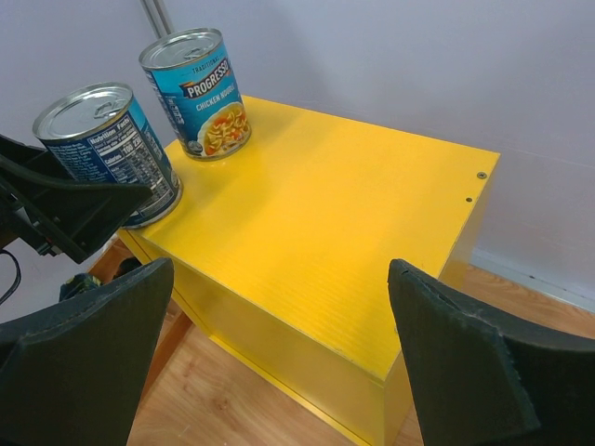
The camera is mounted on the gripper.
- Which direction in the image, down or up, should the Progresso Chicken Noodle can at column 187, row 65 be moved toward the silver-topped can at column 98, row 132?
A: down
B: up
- A
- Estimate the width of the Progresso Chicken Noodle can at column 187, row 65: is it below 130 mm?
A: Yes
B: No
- A
